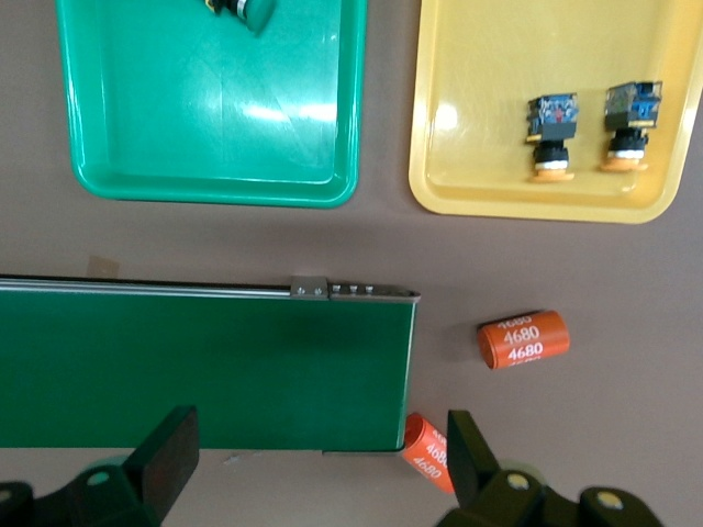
| long dark green conveyor position in the image | (208, 362) |
| camera-to-surface at (364, 281) distance | 439 mm |
